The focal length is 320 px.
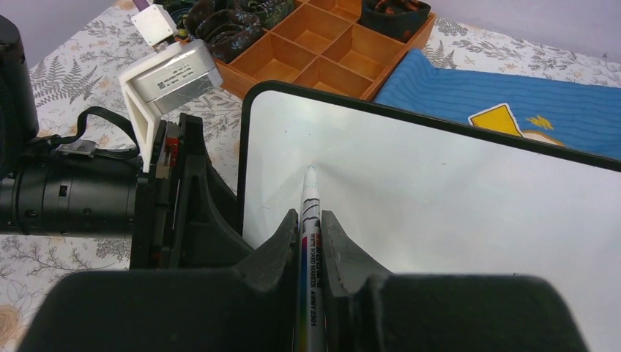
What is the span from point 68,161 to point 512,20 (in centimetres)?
60.1

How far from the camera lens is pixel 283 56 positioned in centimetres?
45.5

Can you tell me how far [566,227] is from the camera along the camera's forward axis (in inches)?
6.90

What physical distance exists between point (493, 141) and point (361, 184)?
0.252 feet

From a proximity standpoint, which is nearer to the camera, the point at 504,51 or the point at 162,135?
the point at 162,135

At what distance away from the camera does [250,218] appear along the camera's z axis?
237 millimetres

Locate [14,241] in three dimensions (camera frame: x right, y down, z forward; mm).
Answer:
(-326, 67, 341)

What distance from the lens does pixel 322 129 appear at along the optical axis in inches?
7.50

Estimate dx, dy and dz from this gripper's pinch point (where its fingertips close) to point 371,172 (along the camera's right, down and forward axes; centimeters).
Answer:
(3.6, -2.3, 4.4)

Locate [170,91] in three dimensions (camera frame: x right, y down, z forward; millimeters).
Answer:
(-74, -46, 164)

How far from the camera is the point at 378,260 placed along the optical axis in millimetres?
221

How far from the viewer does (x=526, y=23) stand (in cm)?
48.5

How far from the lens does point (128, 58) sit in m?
0.483

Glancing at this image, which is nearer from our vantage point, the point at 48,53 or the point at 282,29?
the point at 282,29

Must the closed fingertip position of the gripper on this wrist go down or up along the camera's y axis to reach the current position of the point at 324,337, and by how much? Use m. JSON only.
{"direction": "down", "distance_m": 0.026}

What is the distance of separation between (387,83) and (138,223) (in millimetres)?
321

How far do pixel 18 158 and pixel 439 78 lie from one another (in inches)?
17.74

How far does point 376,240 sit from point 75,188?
187 millimetres

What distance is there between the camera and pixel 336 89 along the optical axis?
43.7 centimetres

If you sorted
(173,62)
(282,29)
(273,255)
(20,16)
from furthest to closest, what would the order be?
(20,16), (282,29), (173,62), (273,255)

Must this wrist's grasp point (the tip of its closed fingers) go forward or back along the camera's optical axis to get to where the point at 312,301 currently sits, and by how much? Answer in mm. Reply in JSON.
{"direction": "back", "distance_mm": 49}

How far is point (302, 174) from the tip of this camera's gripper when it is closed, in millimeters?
62

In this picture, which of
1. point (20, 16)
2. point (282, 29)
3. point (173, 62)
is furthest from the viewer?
point (20, 16)

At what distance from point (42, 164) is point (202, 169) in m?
0.092

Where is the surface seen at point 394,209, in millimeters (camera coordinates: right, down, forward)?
(51, 19, 201)

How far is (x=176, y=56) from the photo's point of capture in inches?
6.26
